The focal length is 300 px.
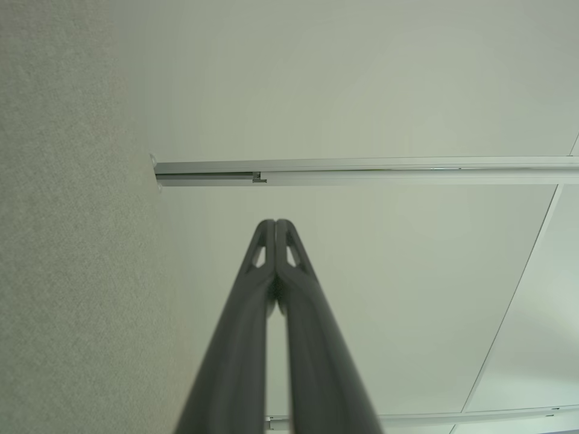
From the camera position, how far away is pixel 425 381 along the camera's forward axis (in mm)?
1150

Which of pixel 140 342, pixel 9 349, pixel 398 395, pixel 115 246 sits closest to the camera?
pixel 9 349

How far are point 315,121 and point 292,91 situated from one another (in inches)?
3.28

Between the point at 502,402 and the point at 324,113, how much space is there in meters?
1.446

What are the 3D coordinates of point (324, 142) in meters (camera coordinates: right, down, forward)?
(0.081, -0.177, 0.694)

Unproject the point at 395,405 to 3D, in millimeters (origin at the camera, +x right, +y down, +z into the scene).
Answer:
(433, 776, 1222)

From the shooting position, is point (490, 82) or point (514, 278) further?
point (514, 278)

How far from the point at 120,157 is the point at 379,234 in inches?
26.99

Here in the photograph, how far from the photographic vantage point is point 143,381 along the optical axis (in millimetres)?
326

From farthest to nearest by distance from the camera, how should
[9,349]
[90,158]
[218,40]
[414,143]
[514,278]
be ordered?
[514,278]
[414,143]
[218,40]
[90,158]
[9,349]

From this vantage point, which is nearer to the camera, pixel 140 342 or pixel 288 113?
pixel 140 342

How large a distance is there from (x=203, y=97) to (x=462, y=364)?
126.3 cm

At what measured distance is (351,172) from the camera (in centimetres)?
73.7

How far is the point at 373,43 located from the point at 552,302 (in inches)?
40.24

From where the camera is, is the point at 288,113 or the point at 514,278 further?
the point at 514,278

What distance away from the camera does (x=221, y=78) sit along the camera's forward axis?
616mm

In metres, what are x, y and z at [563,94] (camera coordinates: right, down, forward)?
(0.626, -0.279, 0.650)

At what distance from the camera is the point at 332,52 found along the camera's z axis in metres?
0.600

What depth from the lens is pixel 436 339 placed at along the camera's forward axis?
40.86 inches

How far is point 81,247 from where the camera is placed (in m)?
0.231

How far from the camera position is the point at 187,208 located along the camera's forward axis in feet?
2.506

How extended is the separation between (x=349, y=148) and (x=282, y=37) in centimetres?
28.3

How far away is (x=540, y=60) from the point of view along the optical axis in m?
0.613
